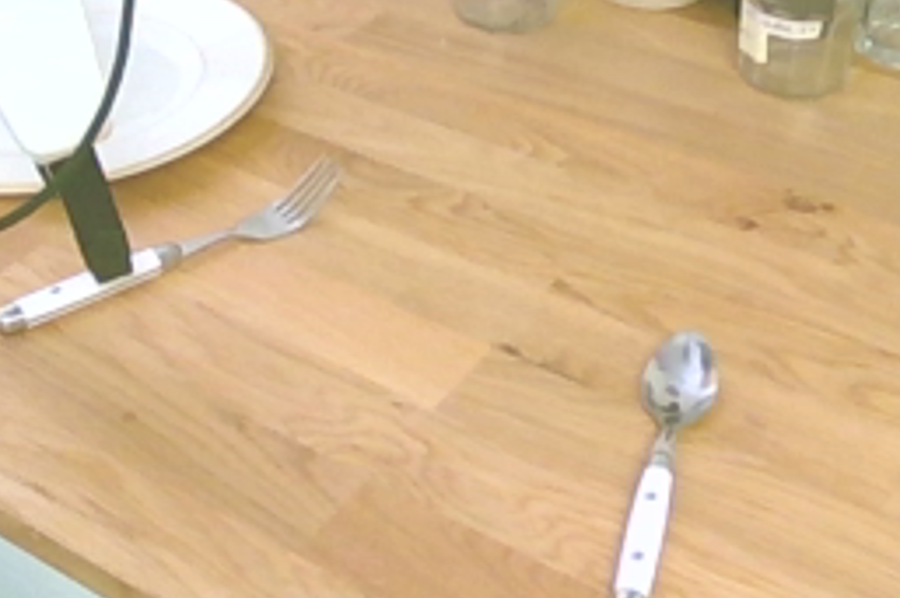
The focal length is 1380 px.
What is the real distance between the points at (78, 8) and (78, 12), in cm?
0.1
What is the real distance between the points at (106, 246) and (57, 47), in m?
0.13
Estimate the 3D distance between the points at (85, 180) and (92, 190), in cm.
0.7
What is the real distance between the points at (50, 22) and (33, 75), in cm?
2.1
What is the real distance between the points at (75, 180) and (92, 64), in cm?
8.0
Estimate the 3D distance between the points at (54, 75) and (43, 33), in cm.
1.6
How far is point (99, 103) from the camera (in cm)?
53.4
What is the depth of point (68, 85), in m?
0.53
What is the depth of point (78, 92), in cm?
52.8
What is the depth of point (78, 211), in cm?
60.2
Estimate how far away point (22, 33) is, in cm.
51.0
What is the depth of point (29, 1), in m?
0.51
